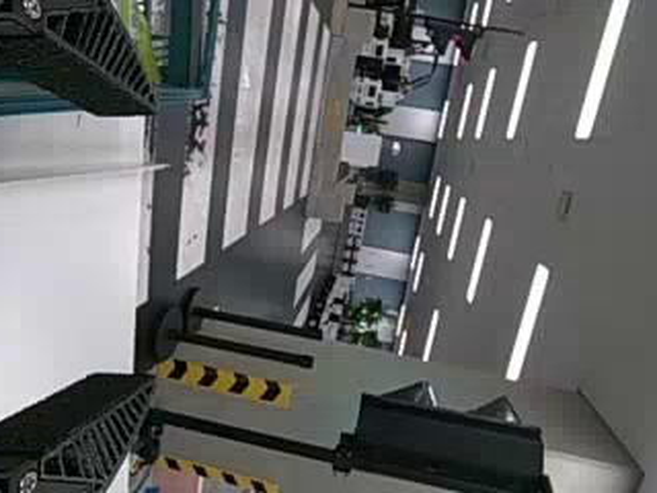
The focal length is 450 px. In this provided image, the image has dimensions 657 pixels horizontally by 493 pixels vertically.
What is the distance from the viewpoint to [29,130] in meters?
0.434

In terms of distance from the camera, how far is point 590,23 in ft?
13.575

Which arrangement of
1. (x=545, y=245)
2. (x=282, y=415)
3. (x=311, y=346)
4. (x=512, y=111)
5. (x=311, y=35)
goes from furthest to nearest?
(x=512, y=111)
(x=311, y=35)
(x=545, y=245)
(x=311, y=346)
(x=282, y=415)

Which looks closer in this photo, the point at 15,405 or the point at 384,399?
the point at 15,405

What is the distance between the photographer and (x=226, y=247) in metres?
3.430

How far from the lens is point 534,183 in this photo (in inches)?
190.18

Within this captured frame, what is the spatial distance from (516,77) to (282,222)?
13.250ft

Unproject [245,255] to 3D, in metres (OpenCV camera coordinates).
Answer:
(-0.742, 0.083, 3.978)

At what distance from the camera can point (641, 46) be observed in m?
3.145

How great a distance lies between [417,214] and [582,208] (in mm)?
11242

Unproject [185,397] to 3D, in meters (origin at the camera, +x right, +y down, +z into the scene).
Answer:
(-0.846, 0.897, 2.629)

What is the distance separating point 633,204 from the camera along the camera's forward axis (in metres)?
2.871

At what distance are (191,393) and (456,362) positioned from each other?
4.914m

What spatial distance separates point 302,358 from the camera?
2499 mm

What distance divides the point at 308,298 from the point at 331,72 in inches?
173.34

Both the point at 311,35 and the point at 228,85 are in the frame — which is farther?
the point at 311,35

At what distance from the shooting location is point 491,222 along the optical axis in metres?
6.270

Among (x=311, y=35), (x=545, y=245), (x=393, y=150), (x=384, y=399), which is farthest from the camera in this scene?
(x=393, y=150)

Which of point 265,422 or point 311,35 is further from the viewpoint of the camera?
point 311,35

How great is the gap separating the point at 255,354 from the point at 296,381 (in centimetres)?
37.3

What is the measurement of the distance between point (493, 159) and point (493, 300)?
2.506 metres

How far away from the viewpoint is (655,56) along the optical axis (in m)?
2.944

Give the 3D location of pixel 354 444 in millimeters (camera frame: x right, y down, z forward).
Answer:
(101, 783, 1755)
